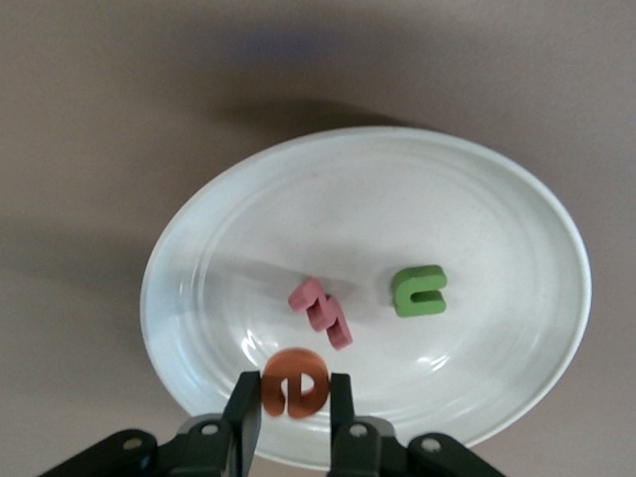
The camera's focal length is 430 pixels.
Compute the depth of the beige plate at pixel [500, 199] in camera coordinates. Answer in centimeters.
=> 17.3
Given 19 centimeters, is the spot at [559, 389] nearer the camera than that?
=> no
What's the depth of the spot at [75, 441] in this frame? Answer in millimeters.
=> 270
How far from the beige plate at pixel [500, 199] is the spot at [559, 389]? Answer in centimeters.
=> 14.1
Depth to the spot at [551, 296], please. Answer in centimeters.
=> 19.2
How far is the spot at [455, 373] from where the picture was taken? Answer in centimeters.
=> 22.6
